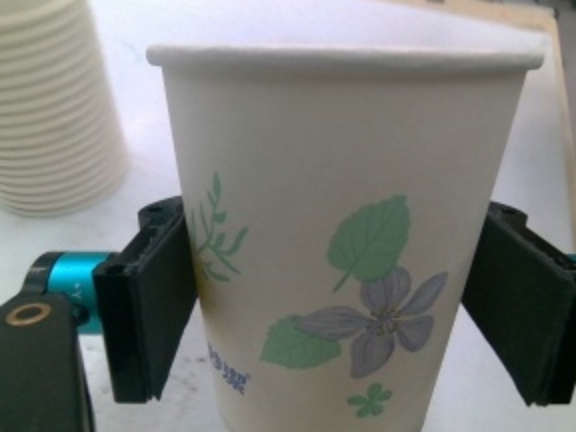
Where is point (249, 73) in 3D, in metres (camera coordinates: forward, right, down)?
(0.061, -0.005, -0.020)

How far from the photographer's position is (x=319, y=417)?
89mm

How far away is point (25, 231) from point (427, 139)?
0.691ft

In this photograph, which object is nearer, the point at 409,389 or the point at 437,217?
the point at 437,217

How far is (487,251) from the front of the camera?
90 millimetres

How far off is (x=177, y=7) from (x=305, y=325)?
401 millimetres

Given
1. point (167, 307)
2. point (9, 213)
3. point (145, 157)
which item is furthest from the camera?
point (145, 157)

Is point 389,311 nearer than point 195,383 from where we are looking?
Yes

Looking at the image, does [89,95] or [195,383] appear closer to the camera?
[195,383]

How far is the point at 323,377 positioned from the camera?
0.278 ft

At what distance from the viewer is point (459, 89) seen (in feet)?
0.20

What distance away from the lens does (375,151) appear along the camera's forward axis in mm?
63

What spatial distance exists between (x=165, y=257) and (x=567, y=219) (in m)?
0.24

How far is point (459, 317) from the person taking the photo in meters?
0.19

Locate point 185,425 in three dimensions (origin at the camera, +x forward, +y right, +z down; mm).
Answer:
(154, -37, 75)

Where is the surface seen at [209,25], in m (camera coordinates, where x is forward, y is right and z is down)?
(0.379, -0.069, -0.166)

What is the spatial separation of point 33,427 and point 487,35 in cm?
45.3

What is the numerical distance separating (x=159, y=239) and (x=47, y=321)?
2.4 cm

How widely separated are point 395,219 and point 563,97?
0.34 metres

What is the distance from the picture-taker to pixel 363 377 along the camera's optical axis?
0.09m

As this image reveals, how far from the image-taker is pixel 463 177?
7.0cm

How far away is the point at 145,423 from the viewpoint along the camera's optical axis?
0.504 ft

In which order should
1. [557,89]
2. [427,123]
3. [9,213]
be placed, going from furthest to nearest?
[557,89] > [9,213] > [427,123]
